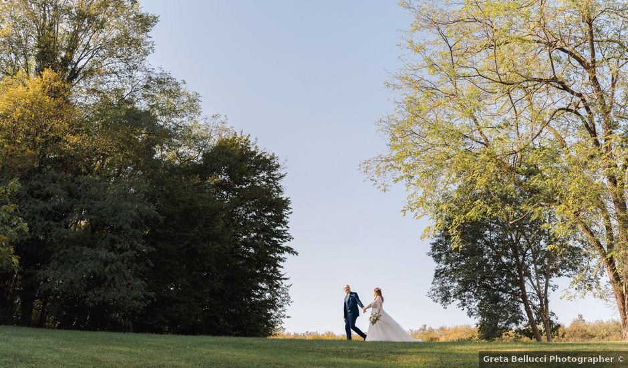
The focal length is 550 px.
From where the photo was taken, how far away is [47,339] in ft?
57.2

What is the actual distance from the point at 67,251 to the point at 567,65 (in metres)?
24.2

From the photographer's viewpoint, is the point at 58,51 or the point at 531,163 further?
the point at 58,51

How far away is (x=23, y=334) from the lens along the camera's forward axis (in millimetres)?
19391

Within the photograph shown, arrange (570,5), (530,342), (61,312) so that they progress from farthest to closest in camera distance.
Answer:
(61,312) → (570,5) → (530,342)

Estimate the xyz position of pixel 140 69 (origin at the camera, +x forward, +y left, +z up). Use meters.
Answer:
(36.47, 11.49, 7.59)

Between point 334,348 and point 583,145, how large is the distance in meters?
11.6

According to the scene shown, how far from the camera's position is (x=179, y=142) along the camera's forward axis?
3831 centimetres

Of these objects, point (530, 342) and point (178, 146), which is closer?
point (530, 342)

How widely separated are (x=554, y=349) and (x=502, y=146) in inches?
321

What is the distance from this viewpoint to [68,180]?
28.8 meters

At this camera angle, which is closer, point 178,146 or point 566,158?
point 566,158

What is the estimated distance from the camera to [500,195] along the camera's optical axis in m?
32.0

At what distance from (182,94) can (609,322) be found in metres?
33.0

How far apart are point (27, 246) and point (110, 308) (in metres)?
5.34

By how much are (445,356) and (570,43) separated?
46.6 ft

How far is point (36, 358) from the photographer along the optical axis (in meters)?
13.3

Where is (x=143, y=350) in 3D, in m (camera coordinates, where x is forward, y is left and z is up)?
(15.41, 4.78, -4.65)

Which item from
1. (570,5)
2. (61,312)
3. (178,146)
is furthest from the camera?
(178,146)

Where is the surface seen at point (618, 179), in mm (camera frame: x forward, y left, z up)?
(19781, -10964, 156)

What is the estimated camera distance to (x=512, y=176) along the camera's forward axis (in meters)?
21.1

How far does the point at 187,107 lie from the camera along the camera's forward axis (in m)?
39.1

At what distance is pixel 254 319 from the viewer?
37281 millimetres
